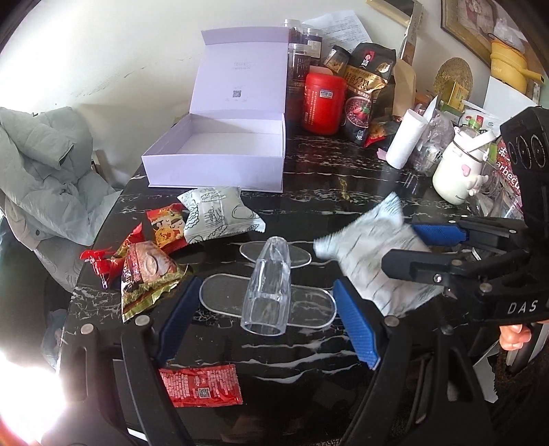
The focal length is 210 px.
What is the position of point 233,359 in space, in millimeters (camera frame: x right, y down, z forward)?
(-30, 122, 152)

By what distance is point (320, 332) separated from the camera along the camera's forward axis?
6.80 inches

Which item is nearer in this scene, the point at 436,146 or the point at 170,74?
the point at 436,146

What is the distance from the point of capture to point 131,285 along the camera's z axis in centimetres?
14.9

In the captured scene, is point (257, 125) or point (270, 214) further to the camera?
point (257, 125)

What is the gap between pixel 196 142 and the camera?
43.0cm

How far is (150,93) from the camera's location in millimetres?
555

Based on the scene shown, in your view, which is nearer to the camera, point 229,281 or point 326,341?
point 326,341

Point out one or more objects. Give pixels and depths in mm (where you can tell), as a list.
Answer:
- white mug [456,171]
- red sachet [200,384]: 126 mm
- brown-gold packet [147,271]: 152 mm
- open lavender box [212,171]: 293 mm
- black marble table [343,192]: 325 mm
- paper roll [404,137]: 355 mm

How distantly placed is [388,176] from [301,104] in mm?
285

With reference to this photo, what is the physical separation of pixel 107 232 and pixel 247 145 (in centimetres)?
31.4

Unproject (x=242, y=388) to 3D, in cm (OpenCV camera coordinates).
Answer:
(-2.1, 14.1, 13.3)

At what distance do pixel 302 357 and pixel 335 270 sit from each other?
0.340 ft

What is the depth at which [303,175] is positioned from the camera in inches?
13.90

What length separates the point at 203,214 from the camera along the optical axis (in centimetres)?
20.7

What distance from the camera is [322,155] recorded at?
0.412 metres

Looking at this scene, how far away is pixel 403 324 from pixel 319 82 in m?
0.493

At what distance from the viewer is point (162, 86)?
549 mm
